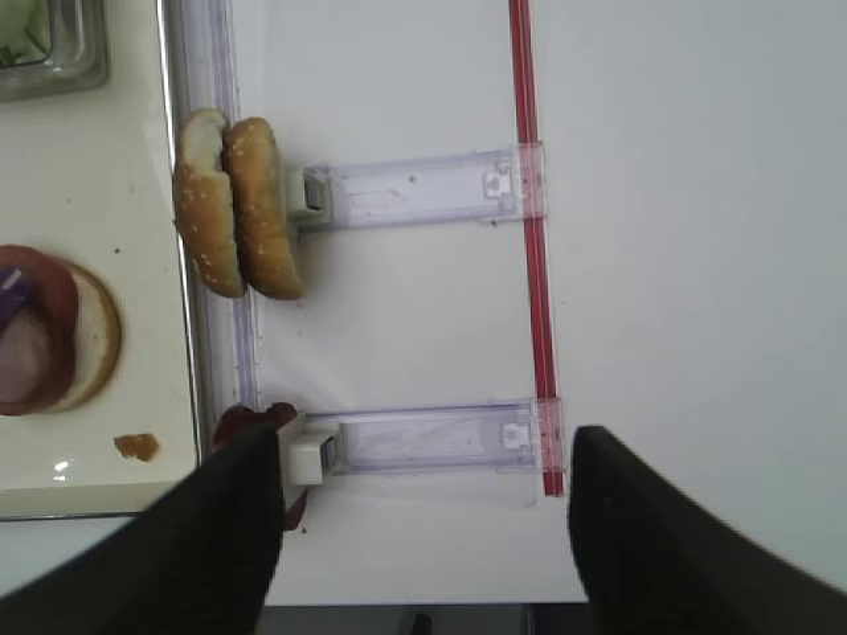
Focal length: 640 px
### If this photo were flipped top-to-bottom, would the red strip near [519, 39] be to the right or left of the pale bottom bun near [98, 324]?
Right

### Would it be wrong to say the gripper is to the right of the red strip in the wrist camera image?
Yes

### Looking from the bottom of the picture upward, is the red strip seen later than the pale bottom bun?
Yes

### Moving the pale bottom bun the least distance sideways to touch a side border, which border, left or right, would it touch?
Left

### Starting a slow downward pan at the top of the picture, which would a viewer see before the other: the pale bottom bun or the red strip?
The red strip

